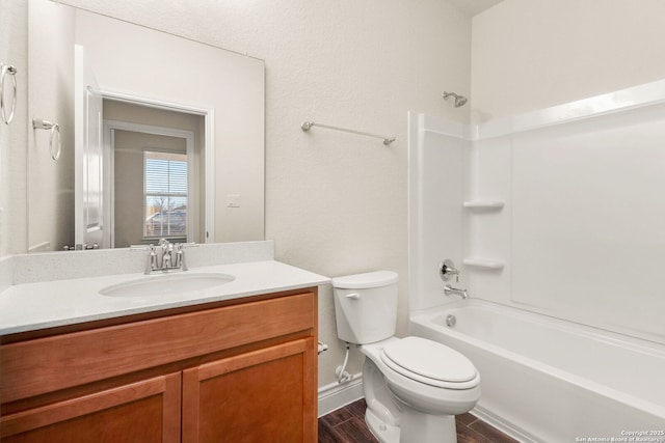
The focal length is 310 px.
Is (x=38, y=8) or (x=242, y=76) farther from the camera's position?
(x=242, y=76)

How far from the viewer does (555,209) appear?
2043 mm

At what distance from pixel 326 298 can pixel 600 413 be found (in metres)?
1.28

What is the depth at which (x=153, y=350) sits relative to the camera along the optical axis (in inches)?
34.1

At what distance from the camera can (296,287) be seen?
1114 mm

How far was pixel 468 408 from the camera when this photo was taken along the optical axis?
124 cm

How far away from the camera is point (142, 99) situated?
129 centimetres

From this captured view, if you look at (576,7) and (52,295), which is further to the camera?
(576,7)

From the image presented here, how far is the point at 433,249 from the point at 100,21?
218 centimetres

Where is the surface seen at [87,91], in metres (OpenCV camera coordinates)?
(-0.93, -0.49, 1.19)

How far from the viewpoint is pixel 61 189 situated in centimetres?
115

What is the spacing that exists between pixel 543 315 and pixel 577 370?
36 centimetres

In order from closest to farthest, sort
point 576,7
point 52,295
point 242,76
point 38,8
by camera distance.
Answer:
point 52,295
point 38,8
point 242,76
point 576,7

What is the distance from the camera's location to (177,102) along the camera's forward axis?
4.48 ft

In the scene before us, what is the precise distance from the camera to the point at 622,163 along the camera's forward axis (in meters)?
1.77

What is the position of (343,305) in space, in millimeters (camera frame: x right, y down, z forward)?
(59, 454, 1683)

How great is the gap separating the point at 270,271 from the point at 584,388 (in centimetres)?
143

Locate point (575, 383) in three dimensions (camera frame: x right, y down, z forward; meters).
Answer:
(1.06, 0.71, 1.36)

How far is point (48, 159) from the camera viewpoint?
1119mm

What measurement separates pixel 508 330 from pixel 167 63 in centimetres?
257

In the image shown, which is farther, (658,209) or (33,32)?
(658,209)

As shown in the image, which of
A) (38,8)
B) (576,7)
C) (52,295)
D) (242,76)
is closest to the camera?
(52,295)

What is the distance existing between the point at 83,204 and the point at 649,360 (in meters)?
2.74
